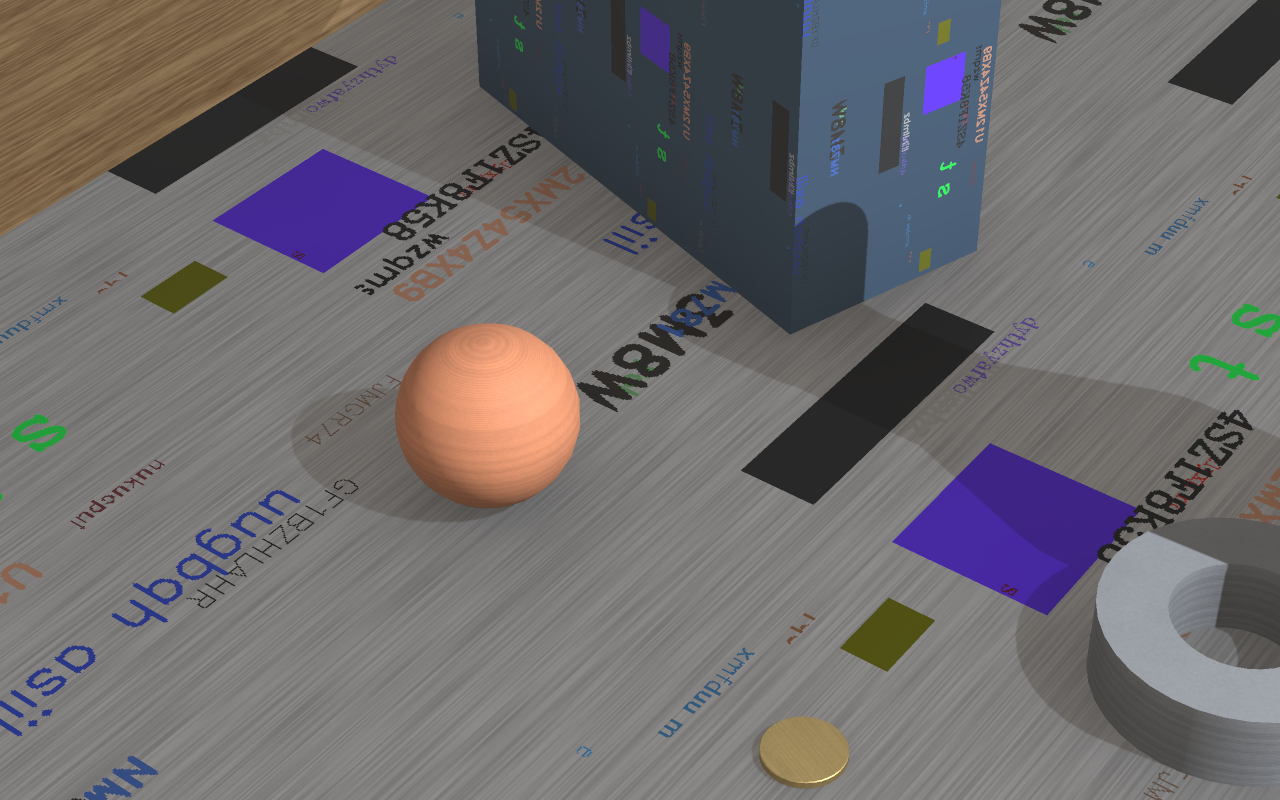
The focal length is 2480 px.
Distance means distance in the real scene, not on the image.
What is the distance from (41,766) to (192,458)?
0.101 m

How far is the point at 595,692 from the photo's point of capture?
0.534 metres

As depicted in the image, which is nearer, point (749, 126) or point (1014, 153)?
point (749, 126)

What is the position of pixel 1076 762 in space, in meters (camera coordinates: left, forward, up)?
(-0.091, 0.518, -0.076)

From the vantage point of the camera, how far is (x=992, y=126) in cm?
70.8

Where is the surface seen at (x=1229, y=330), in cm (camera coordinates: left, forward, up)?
(-15.0, 63.3, 1.8)

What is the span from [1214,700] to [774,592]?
10.3 centimetres

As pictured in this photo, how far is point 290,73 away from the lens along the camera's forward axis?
732mm

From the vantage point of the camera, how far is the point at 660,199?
660 mm

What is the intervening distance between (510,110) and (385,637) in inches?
8.48

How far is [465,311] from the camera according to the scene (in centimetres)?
64.1

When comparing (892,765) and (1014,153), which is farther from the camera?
(1014,153)

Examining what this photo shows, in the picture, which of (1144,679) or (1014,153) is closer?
(1144,679)

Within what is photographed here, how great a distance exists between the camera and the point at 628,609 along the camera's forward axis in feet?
1.818

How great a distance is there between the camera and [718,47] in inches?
23.95

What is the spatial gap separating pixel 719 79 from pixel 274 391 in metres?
0.135

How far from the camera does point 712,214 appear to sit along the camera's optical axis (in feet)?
2.102
